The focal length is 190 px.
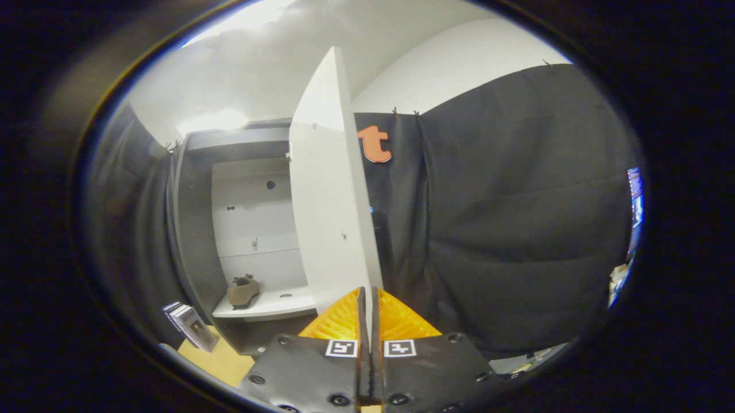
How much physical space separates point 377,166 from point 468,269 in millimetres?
260

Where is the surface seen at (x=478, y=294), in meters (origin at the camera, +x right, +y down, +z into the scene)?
(0.180, 0.157, 0.255)

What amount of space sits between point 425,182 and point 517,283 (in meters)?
0.270

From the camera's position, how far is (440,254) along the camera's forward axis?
1.057 ft

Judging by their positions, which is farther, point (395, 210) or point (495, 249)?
point (395, 210)

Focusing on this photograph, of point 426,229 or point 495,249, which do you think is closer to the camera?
point 495,249

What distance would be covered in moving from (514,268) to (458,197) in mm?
169

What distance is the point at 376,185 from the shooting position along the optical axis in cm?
32.5

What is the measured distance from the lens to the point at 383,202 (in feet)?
1.084

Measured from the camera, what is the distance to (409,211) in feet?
1.096

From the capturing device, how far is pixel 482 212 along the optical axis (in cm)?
26.8

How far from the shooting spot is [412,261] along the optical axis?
13.05 inches

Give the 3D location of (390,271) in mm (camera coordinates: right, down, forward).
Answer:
(33, 119, 323)

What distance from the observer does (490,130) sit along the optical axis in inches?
9.67

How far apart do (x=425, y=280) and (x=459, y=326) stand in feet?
0.440

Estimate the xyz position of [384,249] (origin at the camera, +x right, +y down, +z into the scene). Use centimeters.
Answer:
(2.1, 7.2, 32.4)

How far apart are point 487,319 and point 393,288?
0.194 m

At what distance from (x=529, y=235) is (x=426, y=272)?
0.679 ft

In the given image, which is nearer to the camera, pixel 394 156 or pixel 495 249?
pixel 495 249

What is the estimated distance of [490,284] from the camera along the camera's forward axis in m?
0.241

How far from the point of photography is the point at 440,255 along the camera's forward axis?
32.2 cm
